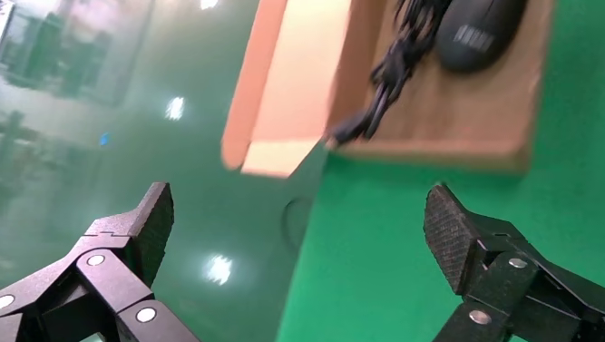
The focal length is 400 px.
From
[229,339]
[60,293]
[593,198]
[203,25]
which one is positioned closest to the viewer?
[60,293]

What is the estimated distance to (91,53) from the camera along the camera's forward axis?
293.0 cm

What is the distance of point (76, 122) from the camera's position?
2.81 metres

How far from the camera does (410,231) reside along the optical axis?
0.40m

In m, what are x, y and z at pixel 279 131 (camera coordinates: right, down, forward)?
(-0.032, -0.053, 0.527)

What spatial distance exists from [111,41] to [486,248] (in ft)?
10.34

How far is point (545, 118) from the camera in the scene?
1.131ft

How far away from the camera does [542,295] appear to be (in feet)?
0.35

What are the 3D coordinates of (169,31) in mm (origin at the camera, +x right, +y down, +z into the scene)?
(-791, -826, 2282)

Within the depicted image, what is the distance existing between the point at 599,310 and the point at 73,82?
354.4 centimetres

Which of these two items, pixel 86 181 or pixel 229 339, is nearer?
pixel 229 339

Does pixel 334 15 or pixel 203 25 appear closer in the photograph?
pixel 334 15

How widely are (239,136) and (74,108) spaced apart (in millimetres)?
2881

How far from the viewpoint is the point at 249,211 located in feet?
5.31

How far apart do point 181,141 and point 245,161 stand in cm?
153.6

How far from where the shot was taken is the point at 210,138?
6.097 feet

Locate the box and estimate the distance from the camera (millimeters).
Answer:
(452, 126), 391 millimeters

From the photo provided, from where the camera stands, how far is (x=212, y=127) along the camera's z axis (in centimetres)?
186.4
